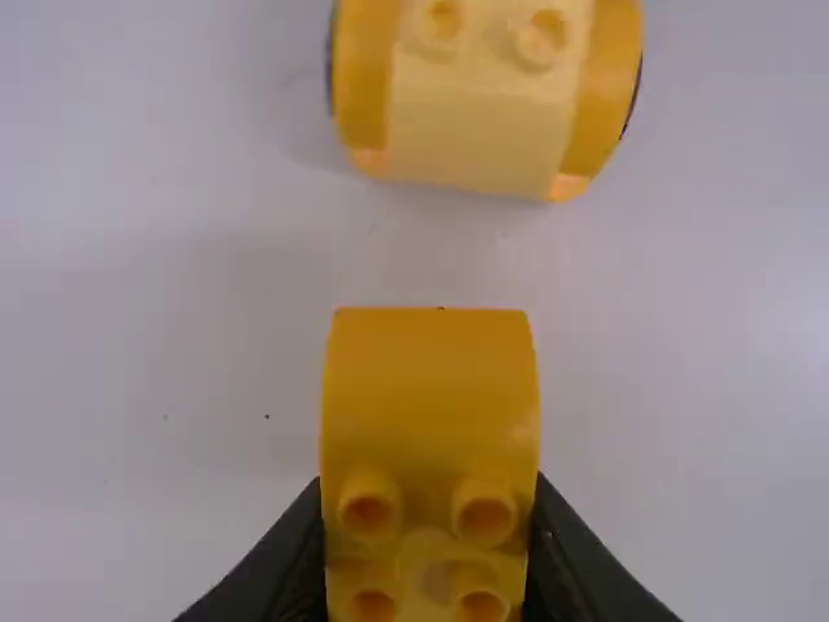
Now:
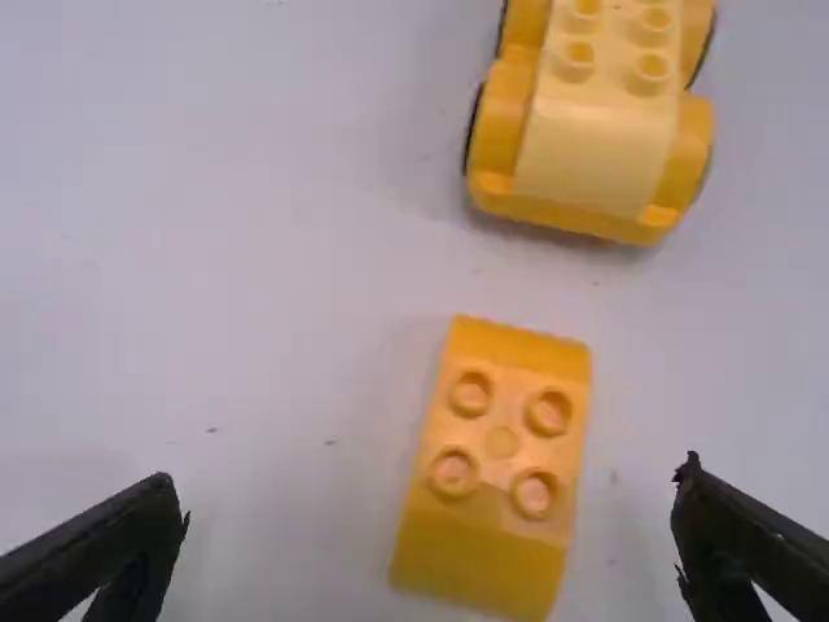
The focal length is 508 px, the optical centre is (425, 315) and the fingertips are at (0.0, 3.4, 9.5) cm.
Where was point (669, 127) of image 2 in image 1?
[569, 98]
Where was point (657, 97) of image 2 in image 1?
[551, 72]
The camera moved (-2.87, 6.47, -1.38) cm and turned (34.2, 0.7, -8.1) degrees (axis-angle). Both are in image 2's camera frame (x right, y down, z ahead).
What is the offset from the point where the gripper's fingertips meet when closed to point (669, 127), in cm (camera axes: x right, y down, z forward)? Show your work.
In image 1: (569, 98)
Lens distortion: small
With the camera's turn undone = (569, 98) rotated by (-34.2, -0.7, 8.1) degrees = (561, 434)
Parallax in y = 434 - 127 = 307 px
Pixels from centre = 434 - 315 = 119 px
Depth = (focal length * move down - pixels from centre * move ahead) / parallax = (508 * 6.47 - 119 * (-1.38)) / 307 = (3286.76 - (-164.22)) / 307 = 3450.98 / 307 = 11.2 cm
Right of the camera = (x - centre x) * depth / focal length = (669 - 425) * 11.2 / 508 = 5.4 cm
Down from the camera = (y - centre y) * depth / focal length = (127 - 315) * 11.2 / 508 = -4.1 cm
From the fingertips = (right, down, depth) - fingertips = (5.4, -4.1, 11.2) - (0.0, 3.4, 9.5) = (5.4, -7.5, 1.7) cm
Between the fingers? no
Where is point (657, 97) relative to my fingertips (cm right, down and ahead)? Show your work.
In image 1: (551, 72)
Lens distortion: small
With the camera's turn undone = (551, 72) rotated by (-34.2, -0.7, 8.1) degrees = (544, 409)
Parallax in y = 409 - 97 = 312 px
Pixels from centre = 409 - 315 = 94 px
Depth = (focal length * move down - pixels from centre * move ahead) / parallax = (508 * 6.47 - 94 * (-1.38)) / 312 = (3286.76 - (-129.72)) / 312 = 3416.48 / 312 = 11.0 cm
Right of the camera = (x - centre x) * depth / focal length = (657 - 425) * 11.0 / 508 = 5.0 cm
Down from the camera = (y - centre y) * depth / focal length = (97 - 315) * 11.0 / 508 = -4.7 cm
From the fingertips = (right, down, depth) - fingertips = (5.0, -4.7, 11.0) - (0.0, 3.4, 9.5) = (5.0, -8.1, 1.5) cm
Between the fingers? no
